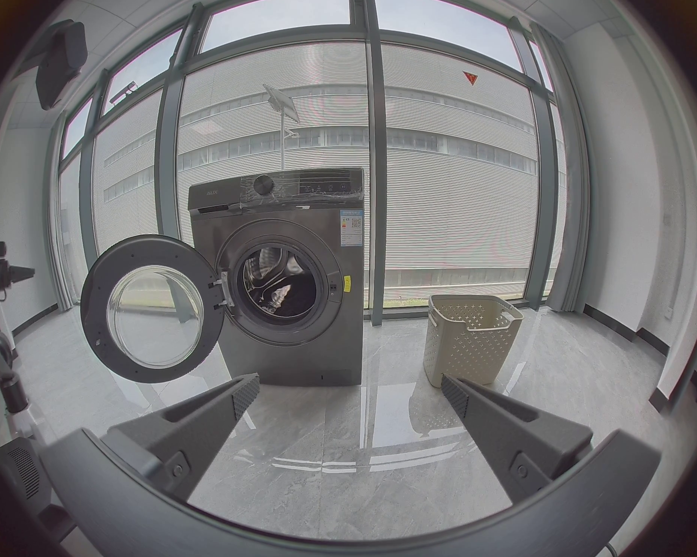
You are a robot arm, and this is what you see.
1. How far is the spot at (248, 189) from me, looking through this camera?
About 51.4cm
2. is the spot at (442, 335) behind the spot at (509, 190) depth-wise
No
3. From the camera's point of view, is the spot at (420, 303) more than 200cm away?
No
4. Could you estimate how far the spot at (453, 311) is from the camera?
About 85.8cm
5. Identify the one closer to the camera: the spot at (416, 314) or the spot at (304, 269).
The spot at (304, 269)
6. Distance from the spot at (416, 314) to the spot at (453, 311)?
About 49.4cm
